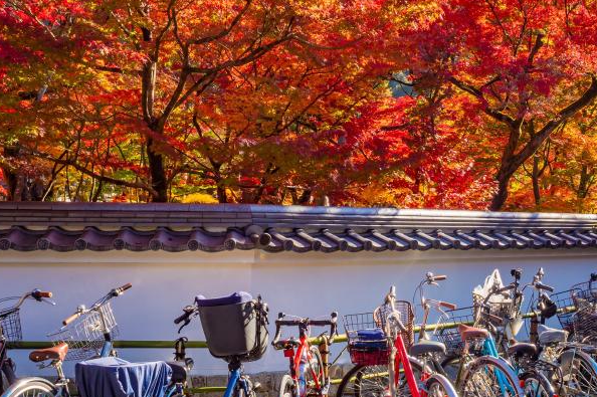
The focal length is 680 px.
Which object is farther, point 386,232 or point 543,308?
point 386,232

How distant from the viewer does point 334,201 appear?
11.3 metres

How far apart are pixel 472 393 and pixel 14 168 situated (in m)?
8.59

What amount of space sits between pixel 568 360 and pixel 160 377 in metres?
3.36

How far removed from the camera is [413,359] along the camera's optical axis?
225 inches

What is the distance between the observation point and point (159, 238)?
6796 millimetres

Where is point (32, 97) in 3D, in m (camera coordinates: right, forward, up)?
(-4.41, 11.99, 1.69)

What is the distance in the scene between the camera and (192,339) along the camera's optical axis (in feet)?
23.5

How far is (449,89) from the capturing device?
42.8 ft

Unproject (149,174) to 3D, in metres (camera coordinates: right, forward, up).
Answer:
(-2.64, 12.61, 0.44)

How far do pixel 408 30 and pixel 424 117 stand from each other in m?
1.80

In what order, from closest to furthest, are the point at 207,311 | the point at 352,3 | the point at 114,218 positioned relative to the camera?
the point at 207,311 < the point at 114,218 < the point at 352,3

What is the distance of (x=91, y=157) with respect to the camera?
12.5m

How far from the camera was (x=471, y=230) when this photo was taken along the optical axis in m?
8.87

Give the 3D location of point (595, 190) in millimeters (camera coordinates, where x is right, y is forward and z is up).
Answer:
(8139, 18047, 219)

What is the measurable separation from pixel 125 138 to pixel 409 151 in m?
4.86

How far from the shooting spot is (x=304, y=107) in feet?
36.7

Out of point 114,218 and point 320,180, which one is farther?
point 320,180

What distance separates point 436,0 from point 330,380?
733cm

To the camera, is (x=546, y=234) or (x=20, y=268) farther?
(x=546, y=234)

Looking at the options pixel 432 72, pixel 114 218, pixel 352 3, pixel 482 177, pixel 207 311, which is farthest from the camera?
pixel 482 177

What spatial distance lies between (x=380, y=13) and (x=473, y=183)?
446 centimetres

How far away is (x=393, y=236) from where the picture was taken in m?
7.85
